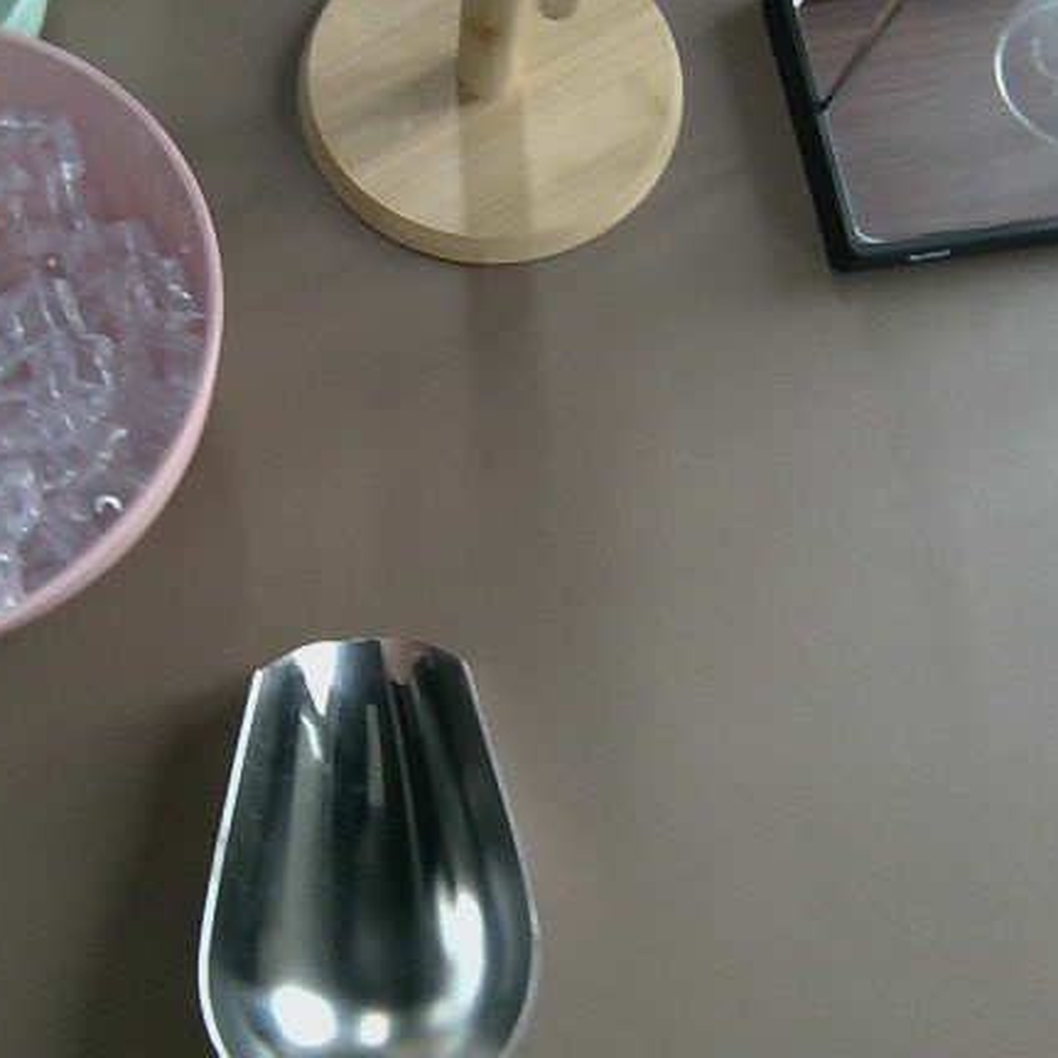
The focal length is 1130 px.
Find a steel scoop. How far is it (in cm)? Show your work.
Pixel: (371, 924)
Edge pixels: (217, 849), (516, 849)
Size in pixels = 516 - 217 = 299 px
Real size ≈ 10.2 cm
Depth = focal length × real size / size in pixels = 1130 × 10.2 / 299 = 38.5 cm
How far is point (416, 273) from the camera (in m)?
0.477
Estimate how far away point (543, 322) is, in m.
0.470
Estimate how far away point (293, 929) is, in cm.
38.8
